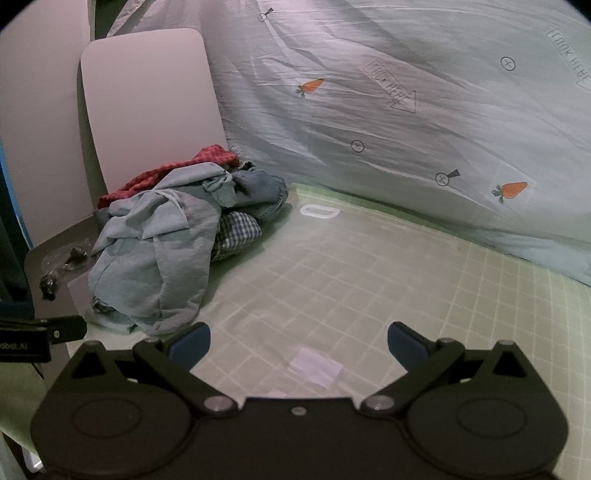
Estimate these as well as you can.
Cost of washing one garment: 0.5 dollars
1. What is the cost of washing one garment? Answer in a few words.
0.5 dollars
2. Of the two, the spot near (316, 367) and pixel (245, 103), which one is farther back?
That would be pixel (245, 103).
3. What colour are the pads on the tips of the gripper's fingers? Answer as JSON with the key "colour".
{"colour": "blue"}
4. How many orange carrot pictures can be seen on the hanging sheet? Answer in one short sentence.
There are two orange carrot pictures on the sheet.
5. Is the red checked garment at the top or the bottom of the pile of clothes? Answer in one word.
Top
